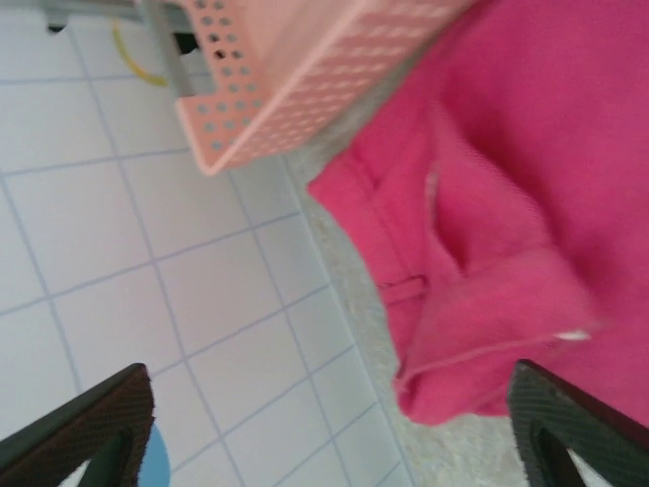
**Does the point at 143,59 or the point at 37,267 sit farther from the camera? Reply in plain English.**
Of the two, the point at 143,59 and the point at 37,267, the farther is the point at 143,59.

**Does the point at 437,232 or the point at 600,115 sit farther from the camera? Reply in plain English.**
Of the two, the point at 437,232 and the point at 600,115, the farther is the point at 437,232.

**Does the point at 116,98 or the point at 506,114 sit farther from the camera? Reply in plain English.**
Of the two, the point at 116,98 and the point at 506,114, the farther is the point at 116,98.

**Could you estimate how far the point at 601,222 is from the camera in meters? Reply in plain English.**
By my estimate, the point at 601,222 is 0.190 meters from the camera.

